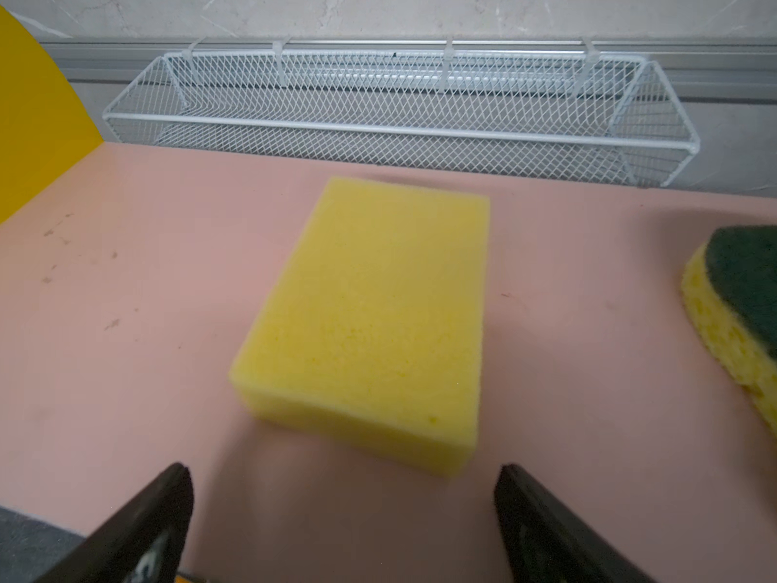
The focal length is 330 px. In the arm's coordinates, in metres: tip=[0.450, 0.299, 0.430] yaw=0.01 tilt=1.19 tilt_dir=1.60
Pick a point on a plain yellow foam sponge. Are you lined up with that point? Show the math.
Plain yellow foam sponge: pixel (369, 324)
Going straight down, the gripper lands at: (352, 483)
Gap right in the image ≈ 0.006 m
Gap up in the image ≈ 0.033 m
Image right, in the arm's axes = (cos(yaw), sin(yaw)) = (cos(0.01), sin(0.01)) = (1.000, 0.010)
Image up, in the arm's axes = (-sin(yaw), cos(yaw)) = (-0.010, 1.000)
Move = gap right × image right + gap up × image up = 0.006 × (1.000, 0.010) + 0.033 × (-0.010, 1.000) = (0.006, 0.033) m
Goal = tip + move = (0.450, 0.299) + (0.006, 0.033) = (0.456, 0.332) m
Length of the move = √(0.006² + 0.033²) = 0.034 m
Lined up (within 0.02 m)? 0.034 ≥ 0.02, so no
